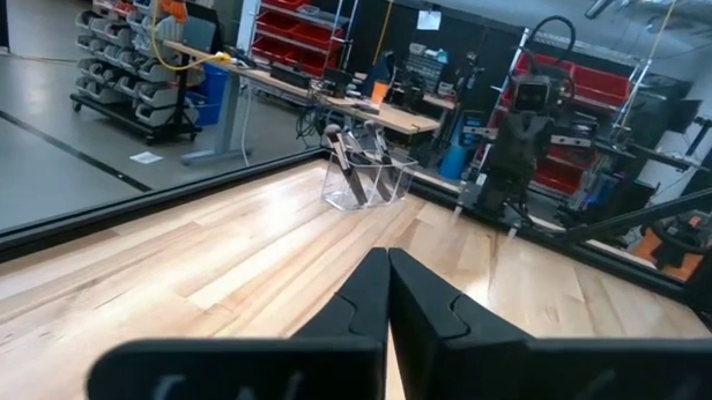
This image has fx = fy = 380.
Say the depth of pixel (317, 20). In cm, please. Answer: approx. 449.8 cm
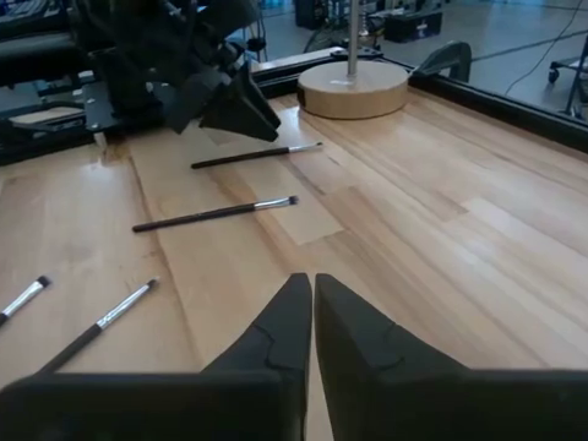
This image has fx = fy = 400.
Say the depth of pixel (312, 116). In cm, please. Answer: approx. 49.5 cm
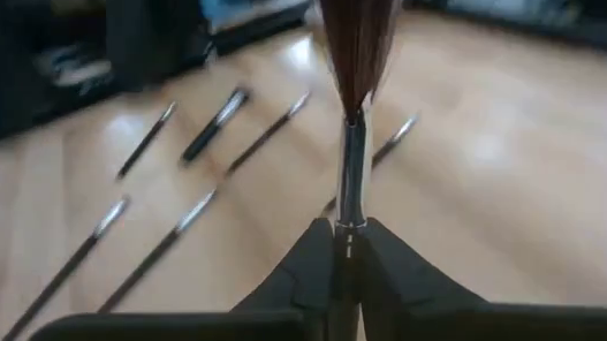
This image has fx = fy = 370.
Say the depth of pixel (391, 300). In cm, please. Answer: approx. 6.8 cm
